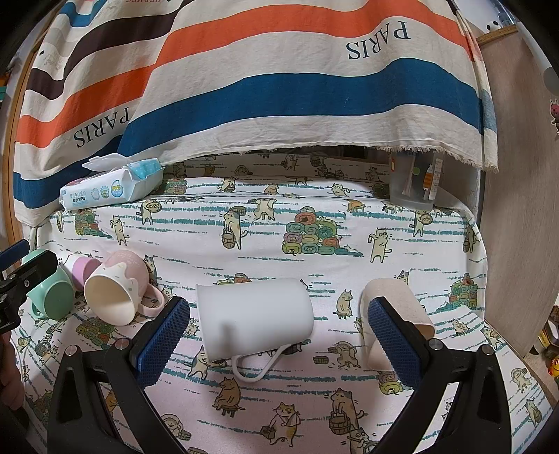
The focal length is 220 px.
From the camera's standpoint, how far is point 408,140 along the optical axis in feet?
0.626

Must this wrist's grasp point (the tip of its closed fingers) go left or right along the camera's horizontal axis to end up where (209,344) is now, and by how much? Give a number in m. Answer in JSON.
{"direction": "left", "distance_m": 0.061}

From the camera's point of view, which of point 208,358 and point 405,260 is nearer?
point 208,358

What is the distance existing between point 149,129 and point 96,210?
0.547 ft

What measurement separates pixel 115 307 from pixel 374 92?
0.490 metres

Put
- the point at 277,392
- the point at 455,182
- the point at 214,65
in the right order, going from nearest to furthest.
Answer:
1. the point at 277,392
2. the point at 214,65
3. the point at 455,182

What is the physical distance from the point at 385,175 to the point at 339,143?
0.172 m

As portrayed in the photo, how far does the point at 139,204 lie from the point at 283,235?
21.5 centimetres

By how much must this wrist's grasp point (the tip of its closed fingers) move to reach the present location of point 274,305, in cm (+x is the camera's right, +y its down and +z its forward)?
(-0.6, 3.0, 6.5)

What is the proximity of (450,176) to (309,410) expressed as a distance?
447 mm

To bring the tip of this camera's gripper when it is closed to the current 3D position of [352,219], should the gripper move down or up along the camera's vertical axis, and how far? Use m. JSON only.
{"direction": "up", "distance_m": 0.057}

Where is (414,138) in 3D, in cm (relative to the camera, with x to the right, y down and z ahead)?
(14.9, -10.7, 18.4)

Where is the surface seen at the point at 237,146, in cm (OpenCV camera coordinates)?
(-5.9, -12.5, 28.0)

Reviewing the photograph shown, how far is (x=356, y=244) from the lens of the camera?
0.273m

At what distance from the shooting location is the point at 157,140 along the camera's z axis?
306 mm

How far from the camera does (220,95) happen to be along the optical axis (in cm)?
26.4

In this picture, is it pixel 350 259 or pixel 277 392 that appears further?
pixel 350 259

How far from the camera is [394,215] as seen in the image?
0.260 metres

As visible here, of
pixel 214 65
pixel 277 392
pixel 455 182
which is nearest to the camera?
pixel 277 392

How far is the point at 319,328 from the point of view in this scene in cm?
25.2

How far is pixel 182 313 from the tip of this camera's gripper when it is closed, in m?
0.060

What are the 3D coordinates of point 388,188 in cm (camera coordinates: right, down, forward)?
(20.4, -8.8, 35.7)

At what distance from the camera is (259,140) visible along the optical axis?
0.889 feet

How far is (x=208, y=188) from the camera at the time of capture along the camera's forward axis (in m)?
0.341

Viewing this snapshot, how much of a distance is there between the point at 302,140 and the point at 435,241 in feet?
0.833

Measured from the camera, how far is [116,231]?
273 mm
